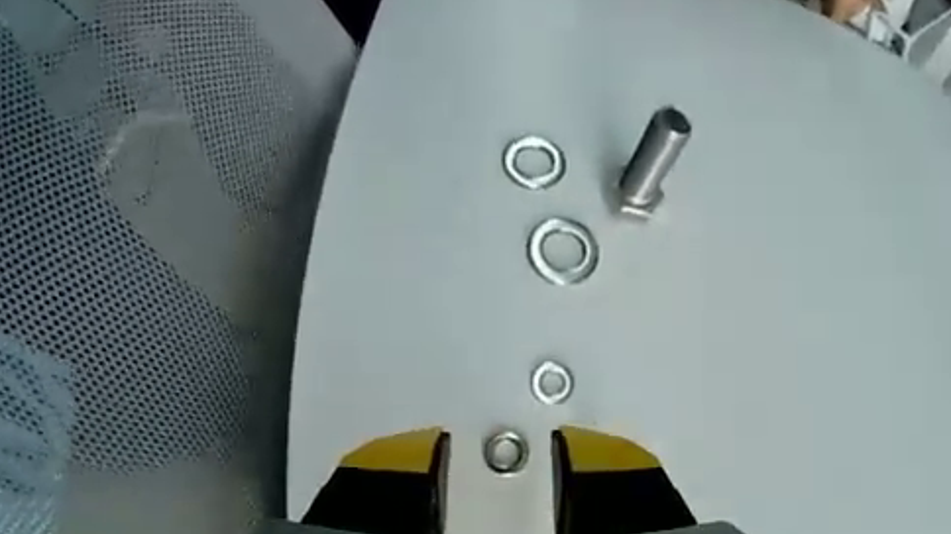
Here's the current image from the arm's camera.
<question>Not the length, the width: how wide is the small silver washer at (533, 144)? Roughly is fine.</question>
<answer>The small silver washer at (533, 144) has a width of 3cm.</answer>
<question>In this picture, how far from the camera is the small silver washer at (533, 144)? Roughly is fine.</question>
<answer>In this image, the depth of the small silver washer at (533, 144) is roughly 24cm.</answer>
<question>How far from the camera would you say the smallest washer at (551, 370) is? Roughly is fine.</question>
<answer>The smallest washer at (551, 370) sits 18cm from the camera.</answer>
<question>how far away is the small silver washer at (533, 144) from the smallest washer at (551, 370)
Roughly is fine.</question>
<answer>The distance separating the smallest washer at (551, 370) and the small silver washer at (533, 144) is roughly 13cm.</answer>
